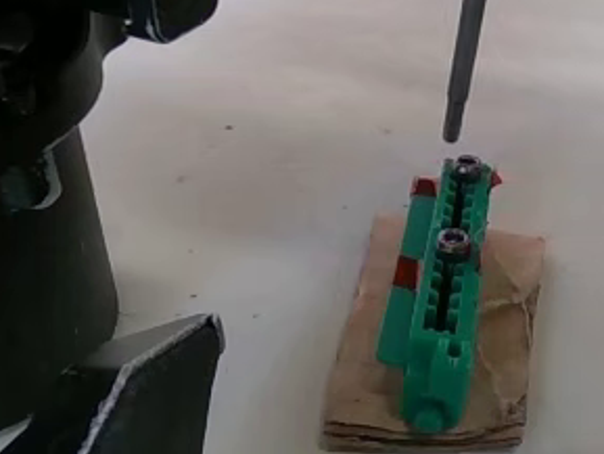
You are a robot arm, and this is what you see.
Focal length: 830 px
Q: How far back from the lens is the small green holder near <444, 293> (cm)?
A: About 11.5cm.
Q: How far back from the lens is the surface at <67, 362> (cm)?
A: About 12.0cm.
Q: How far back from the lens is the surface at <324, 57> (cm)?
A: About 20.8cm.
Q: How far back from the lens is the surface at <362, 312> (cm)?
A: About 12.4cm.
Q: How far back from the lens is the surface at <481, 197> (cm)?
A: About 12.6cm.
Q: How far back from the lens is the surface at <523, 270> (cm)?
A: About 13.3cm.
